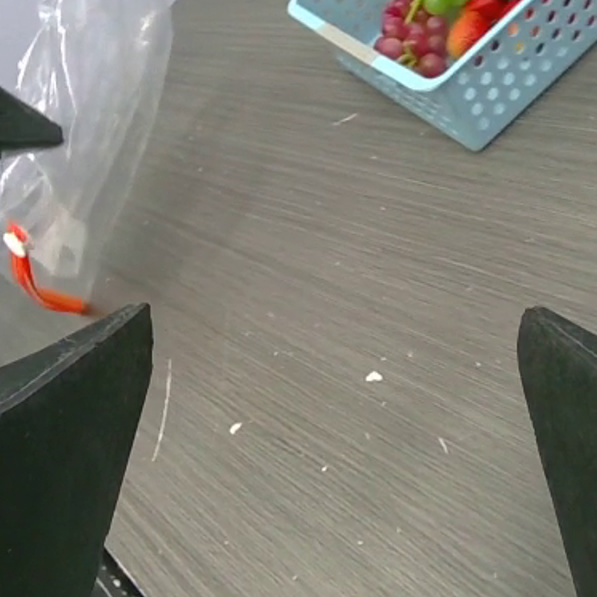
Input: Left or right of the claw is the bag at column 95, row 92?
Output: left
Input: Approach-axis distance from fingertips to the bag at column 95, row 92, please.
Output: 29.1 cm
